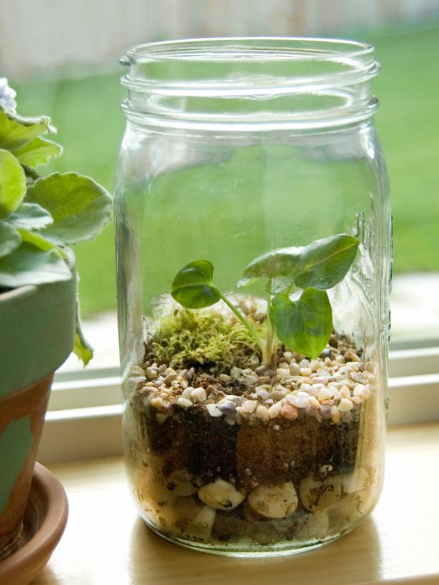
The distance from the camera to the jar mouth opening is 47cm.
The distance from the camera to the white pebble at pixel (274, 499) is 45cm.
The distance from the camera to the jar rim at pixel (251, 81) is 44cm.
